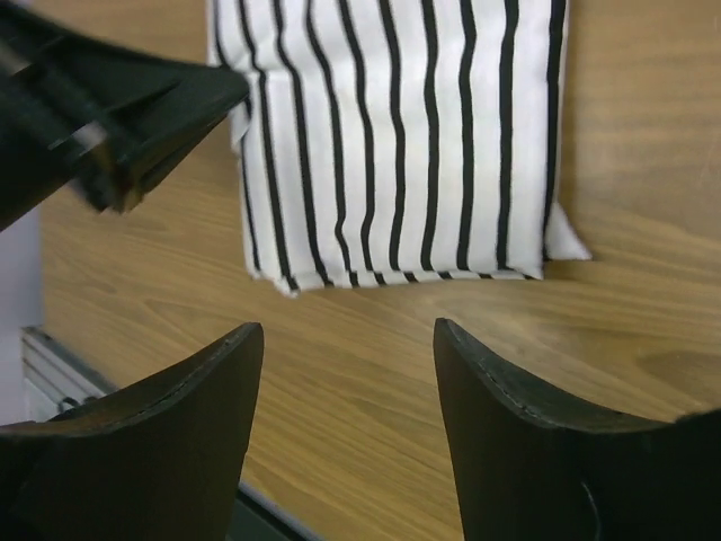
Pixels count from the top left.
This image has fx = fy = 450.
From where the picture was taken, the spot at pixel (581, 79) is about 18.1 centimeters away.
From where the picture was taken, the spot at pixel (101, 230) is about 43.3 centimeters away.
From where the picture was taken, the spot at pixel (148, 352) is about 40.7 centimeters away.
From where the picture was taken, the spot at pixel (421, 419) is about 24.4 centimeters away.
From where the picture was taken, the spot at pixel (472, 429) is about 9.9 centimeters away.
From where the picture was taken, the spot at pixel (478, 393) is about 9.4 centimeters away.
